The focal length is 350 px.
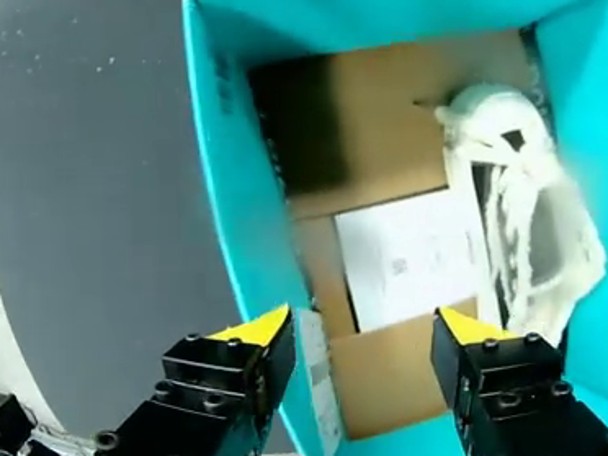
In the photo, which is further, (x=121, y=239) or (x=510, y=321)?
(x=121, y=239)

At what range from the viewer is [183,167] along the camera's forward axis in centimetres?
29.7

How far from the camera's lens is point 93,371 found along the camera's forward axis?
0.34m

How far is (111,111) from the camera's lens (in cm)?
29.1

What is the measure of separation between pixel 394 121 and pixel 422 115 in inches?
1.04

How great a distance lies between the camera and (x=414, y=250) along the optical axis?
300mm

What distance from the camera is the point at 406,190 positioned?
290 mm

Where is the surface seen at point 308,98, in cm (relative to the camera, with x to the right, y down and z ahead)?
(0.1, -10.9, 27.9)

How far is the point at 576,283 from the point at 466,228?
11.5 cm

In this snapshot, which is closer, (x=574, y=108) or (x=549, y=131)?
(x=574, y=108)

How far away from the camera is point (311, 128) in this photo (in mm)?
284

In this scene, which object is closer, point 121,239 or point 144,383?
point 121,239

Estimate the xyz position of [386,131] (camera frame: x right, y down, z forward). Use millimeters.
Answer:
(70, -83, 281)

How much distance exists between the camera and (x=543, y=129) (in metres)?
0.21

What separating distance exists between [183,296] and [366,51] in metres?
0.28

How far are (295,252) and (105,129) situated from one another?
8.79 inches

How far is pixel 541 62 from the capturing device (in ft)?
0.78

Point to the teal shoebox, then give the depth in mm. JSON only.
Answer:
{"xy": [221, 128], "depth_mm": 163}
